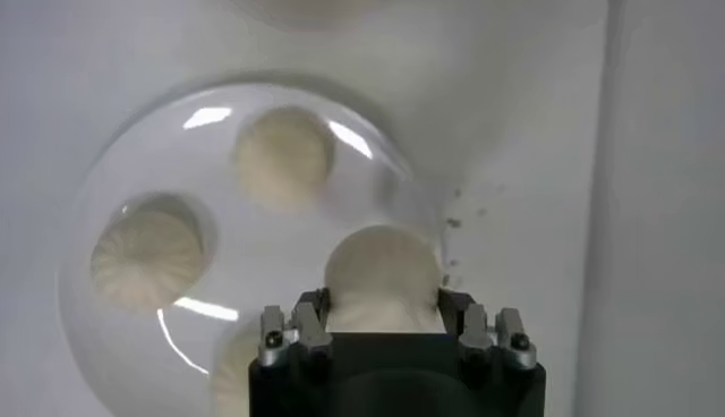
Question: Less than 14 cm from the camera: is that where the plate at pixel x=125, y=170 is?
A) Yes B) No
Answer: B)

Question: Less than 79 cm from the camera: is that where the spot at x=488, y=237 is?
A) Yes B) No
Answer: A)

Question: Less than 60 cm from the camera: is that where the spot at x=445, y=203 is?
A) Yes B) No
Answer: A)

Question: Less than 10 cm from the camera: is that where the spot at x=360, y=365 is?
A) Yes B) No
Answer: B)

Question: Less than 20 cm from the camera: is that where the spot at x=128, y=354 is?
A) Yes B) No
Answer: B)

